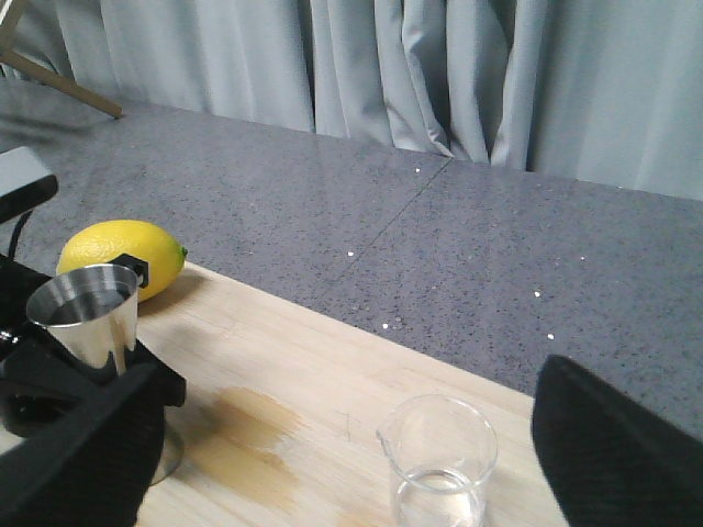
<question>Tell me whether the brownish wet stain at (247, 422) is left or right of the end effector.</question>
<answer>left</answer>
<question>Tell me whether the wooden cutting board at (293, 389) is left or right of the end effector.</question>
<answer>left</answer>
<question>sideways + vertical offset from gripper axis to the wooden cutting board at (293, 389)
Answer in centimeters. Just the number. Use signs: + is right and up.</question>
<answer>-3.7, -13.1</answer>
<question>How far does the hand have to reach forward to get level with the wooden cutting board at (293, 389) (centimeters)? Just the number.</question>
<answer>19.2</answer>
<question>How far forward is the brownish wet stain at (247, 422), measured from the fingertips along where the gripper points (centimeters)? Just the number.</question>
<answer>16.9</answer>
